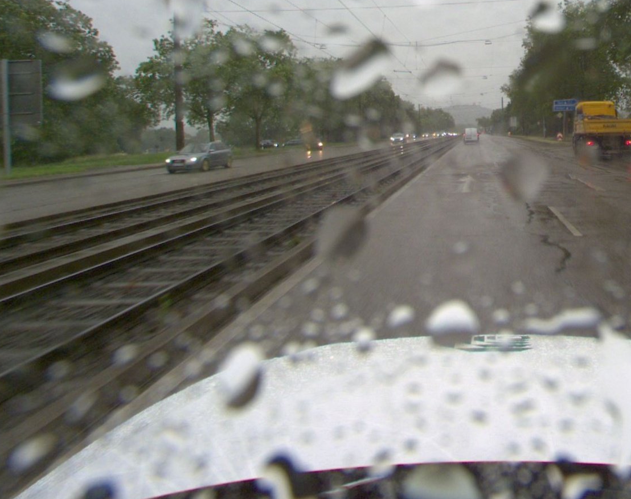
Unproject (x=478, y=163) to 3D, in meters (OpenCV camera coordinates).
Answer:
(7.13, -3.52, 23.62)

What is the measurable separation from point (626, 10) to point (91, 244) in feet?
134

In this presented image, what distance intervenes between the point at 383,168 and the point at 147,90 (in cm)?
3225

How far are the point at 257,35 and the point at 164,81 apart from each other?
14.0 metres

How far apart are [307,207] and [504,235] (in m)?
6.56

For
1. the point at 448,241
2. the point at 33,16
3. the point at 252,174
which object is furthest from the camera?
the point at 33,16

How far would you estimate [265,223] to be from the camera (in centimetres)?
1177

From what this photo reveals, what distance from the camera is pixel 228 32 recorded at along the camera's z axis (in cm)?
5701

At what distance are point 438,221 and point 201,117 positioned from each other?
47105 millimetres

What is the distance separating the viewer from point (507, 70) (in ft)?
170

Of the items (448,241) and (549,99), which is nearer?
(448,241)

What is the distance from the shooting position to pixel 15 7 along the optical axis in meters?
47.1

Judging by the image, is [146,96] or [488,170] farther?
[146,96]

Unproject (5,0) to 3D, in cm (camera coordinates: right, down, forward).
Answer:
(-2552, -2129, 5318)

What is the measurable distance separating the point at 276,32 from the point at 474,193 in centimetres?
4915

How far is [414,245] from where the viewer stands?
24.8 ft

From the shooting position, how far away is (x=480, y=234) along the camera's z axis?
7.90 metres

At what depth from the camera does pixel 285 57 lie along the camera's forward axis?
62.8 meters

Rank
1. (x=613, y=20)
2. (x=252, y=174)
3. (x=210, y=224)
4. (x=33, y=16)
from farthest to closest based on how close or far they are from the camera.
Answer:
(x=33, y=16), (x=613, y=20), (x=252, y=174), (x=210, y=224)

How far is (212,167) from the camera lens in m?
29.8

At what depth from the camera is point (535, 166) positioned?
21000 millimetres

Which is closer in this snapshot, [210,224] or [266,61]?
[210,224]

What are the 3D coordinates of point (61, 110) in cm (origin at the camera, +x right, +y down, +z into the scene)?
(-2015, -1181, 5226)
